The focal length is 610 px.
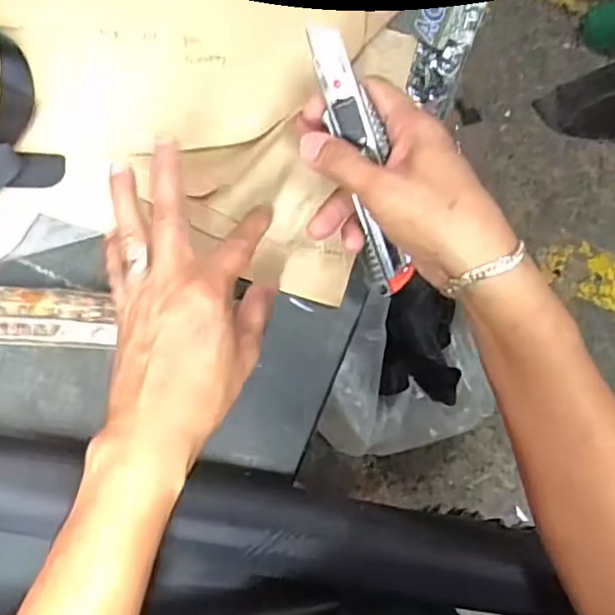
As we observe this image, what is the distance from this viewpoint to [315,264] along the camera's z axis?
1.507 feet

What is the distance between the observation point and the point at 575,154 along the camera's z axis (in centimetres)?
152.7

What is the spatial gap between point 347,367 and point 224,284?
28.57 inches

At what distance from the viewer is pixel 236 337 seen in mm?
349

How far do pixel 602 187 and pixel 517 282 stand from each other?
4.656 ft

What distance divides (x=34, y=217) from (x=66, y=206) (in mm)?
24

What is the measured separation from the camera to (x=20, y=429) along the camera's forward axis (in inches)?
17.92

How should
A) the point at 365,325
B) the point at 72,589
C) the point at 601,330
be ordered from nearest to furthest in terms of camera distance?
the point at 72,589 < the point at 365,325 < the point at 601,330

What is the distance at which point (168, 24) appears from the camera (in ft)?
1.56

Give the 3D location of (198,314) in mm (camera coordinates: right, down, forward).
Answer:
(-60, 4, 336)

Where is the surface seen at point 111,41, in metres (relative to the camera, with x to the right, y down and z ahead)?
(-0.152, -0.207, 0.470)

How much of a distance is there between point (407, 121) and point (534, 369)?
0.508 feet

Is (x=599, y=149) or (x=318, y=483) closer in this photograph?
(x=318, y=483)

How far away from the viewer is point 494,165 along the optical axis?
5.076 feet

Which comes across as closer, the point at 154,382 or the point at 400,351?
the point at 154,382

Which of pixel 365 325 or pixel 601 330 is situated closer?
pixel 365 325

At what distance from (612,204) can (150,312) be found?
1514mm

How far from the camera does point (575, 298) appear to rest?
1.47 metres

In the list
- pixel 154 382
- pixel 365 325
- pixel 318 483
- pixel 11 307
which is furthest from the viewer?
pixel 318 483

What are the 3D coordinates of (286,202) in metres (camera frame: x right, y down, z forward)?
(-0.016, -0.079, 0.457)

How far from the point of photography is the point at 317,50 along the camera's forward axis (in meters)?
0.34

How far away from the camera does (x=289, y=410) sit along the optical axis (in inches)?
18.39

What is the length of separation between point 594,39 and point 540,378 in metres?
1.59
